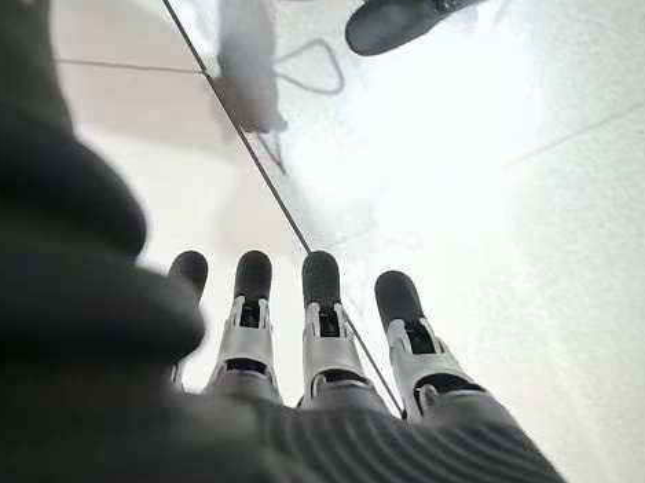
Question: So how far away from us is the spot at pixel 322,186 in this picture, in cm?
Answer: 61.8 cm

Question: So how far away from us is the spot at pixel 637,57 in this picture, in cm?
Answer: 52.9 cm

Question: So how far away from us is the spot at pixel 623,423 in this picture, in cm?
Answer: 65.8 cm

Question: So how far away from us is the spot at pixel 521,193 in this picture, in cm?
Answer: 58.8 cm

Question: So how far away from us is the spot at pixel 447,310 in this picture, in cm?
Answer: 64.4 cm

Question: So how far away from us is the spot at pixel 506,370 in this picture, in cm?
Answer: 65.9 cm

